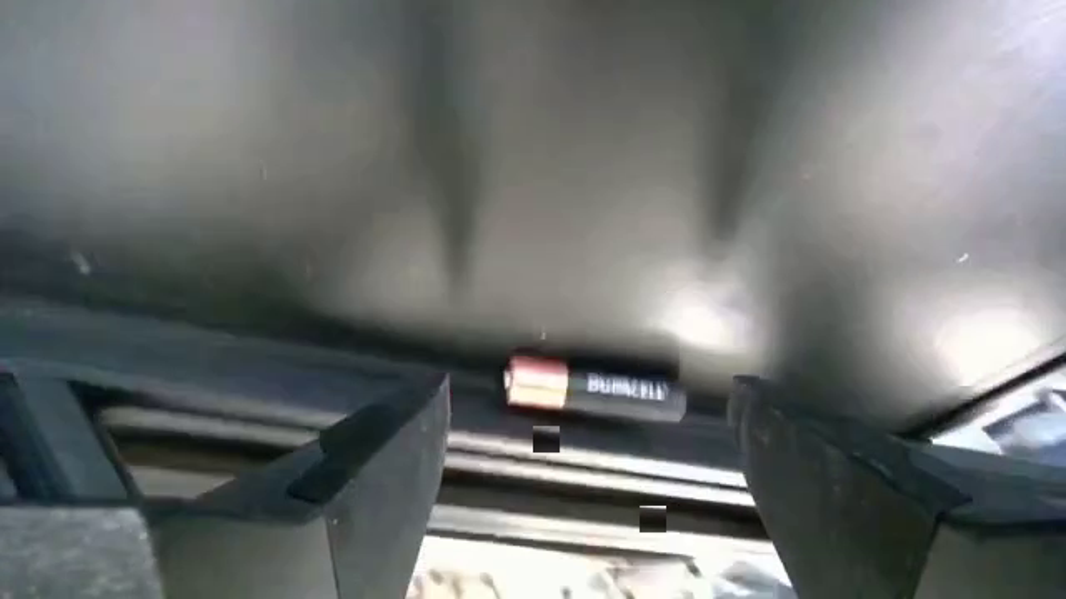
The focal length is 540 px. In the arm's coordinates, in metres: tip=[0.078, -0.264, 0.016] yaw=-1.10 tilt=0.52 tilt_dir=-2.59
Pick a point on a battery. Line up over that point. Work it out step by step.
Battery: at (545, 383)
Spot straight below the gripper: (577, 313)
Error right in the picture ≈ -0.008 m
Error up in the picture ≈ -0.016 m
Picture right, in the arm's axes = (cos(yaw), sin(yaw)) = (cos(-1.10), sin(-1.10)) = (0.454, -0.891)
Picture up, in the arm's axes = (-sin(yaw), cos(yaw)) = (0.891, 0.454)
Move = error right × picture right + error up × picture up = -0.008 × (0.454, -0.891) + (-0.016) × (0.891, 0.454) = (-0.018, 0.000) m
Goal = tip + move = (0.078, -0.264) + (-0.018, 0.000) = (0.060, -0.264) m
Length of the move = √((-0.018)² + 0.000²) = 0.018 m
Lined up to begin with (within 0.02 m)? 0.018 < 0.02, so yes
